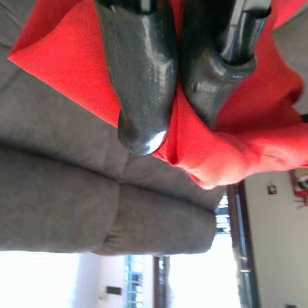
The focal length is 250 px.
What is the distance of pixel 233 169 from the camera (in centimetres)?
9.2

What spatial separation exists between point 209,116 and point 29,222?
56.9cm

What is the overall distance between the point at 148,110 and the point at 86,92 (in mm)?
40

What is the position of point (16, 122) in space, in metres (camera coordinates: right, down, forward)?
(-0.277, -0.064, 0.510)

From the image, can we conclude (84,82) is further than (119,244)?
No

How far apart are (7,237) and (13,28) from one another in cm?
40.5

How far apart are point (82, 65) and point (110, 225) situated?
29.20 inches

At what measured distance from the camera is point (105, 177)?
75.2 centimetres

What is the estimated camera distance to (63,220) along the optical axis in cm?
60.5

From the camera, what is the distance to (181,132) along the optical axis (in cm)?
6.9

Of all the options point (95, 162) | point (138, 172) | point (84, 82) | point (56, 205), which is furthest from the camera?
point (138, 172)

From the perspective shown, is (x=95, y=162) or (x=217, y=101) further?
(x=95, y=162)

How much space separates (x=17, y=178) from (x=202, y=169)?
51.3 centimetres

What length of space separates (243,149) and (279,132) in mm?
31

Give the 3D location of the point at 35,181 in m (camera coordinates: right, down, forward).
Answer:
(-0.250, 0.058, 0.537)

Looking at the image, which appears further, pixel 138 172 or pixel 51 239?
pixel 138 172

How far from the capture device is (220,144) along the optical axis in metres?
0.08

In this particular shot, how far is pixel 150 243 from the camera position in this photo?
0.88m

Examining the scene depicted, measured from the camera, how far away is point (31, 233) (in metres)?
0.55

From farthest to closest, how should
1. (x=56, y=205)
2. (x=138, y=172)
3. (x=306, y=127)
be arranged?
(x=138, y=172)
(x=56, y=205)
(x=306, y=127)

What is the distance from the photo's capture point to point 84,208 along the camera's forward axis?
654 mm

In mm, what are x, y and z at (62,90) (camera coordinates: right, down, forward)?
(-35, -24, 97)

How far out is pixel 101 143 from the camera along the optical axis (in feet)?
2.29
